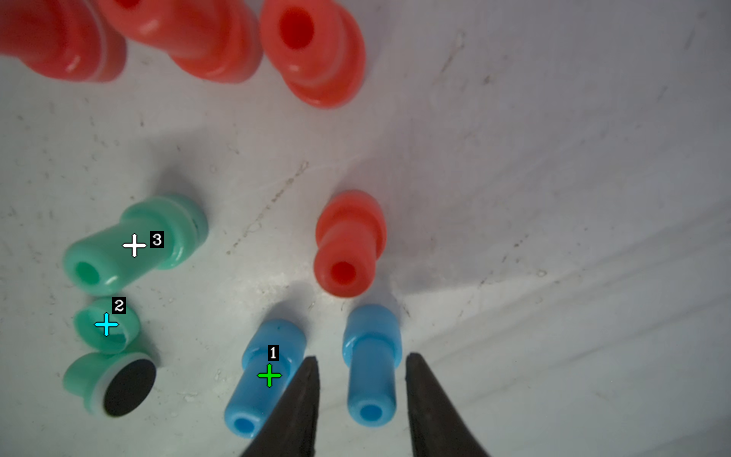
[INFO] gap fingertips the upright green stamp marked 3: 9 centimeters
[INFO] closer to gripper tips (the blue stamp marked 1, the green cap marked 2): the blue stamp
